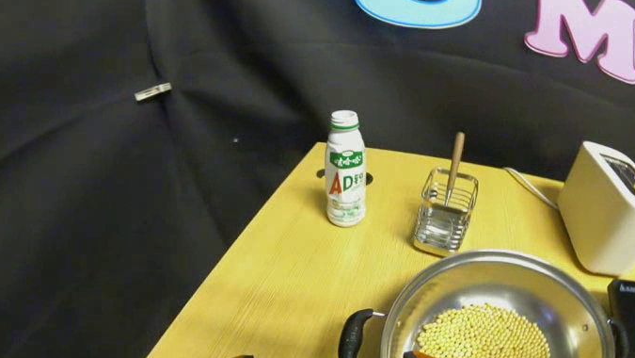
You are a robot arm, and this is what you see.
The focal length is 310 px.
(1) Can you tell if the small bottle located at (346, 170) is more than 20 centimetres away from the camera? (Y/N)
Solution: Y
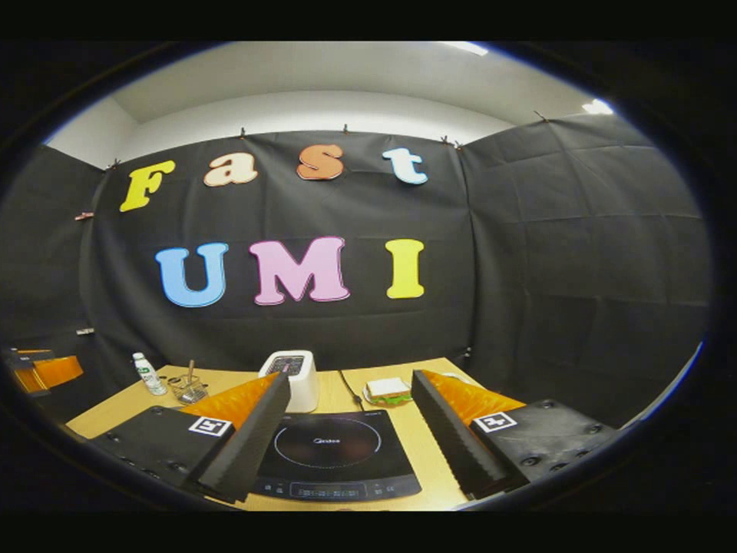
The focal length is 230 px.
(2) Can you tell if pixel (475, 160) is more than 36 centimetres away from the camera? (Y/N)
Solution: Y
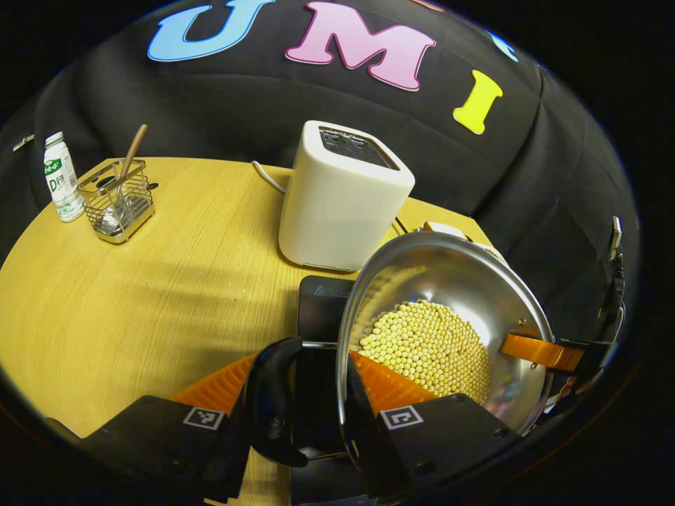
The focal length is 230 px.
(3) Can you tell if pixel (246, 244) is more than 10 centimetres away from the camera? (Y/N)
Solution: Y
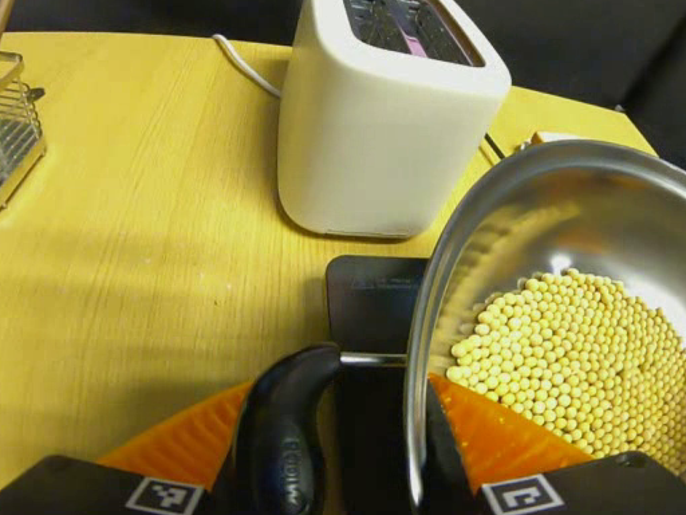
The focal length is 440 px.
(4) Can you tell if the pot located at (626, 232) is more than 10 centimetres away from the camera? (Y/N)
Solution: Y
